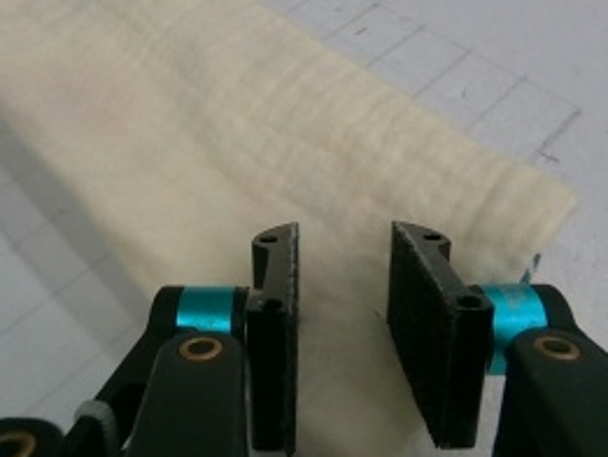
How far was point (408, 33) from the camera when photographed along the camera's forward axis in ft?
0.57

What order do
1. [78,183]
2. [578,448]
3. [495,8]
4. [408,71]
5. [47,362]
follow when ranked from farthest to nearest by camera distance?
[495,8] > [408,71] > [78,183] > [47,362] > [578,448]

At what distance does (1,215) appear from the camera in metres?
0.13

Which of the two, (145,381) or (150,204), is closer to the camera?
(145,381)

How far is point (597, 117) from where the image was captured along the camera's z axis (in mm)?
153

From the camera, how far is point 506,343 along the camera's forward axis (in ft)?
0.25

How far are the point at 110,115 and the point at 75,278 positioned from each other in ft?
0.17

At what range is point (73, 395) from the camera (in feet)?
0.34

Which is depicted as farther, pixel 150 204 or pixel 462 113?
pixel 462 113

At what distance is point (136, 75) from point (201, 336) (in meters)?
0.12

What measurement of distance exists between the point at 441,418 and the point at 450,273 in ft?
0.07

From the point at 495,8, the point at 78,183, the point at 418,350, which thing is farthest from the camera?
the point at 495,8

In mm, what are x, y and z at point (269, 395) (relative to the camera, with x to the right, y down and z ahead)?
(-5, 24, 72)

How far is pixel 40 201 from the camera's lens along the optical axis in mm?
133

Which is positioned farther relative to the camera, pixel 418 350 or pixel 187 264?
pixel 187 264

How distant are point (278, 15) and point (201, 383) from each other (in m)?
0.15

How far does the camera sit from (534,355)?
0.214 ft

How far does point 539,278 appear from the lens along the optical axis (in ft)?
0.37

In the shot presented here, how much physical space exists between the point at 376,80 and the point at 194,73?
0.186 feet

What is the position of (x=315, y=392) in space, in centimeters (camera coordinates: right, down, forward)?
(0.2, 3.0, 9.1)

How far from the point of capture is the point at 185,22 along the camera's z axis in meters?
0.17

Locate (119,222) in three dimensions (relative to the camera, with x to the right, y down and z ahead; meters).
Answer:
(-0.046, -0.001, 0.126)

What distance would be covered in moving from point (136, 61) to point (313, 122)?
0.06 meters
